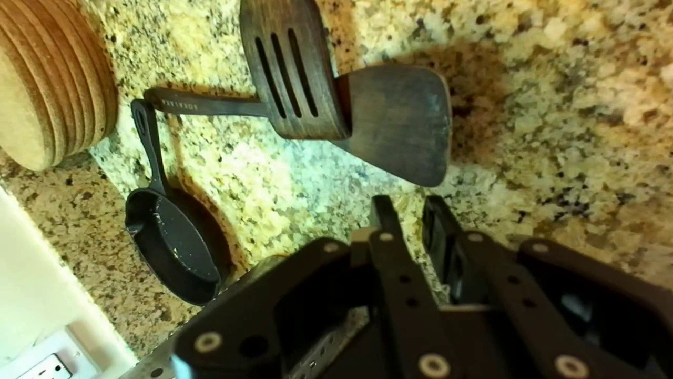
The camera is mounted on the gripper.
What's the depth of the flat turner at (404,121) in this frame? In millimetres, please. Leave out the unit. 228
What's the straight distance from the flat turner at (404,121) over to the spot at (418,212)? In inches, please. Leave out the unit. 3.1
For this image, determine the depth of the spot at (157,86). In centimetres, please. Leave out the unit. 38.5
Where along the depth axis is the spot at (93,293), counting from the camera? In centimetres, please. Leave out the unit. 47.4
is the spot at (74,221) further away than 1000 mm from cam No.
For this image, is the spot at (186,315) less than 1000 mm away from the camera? Yes.
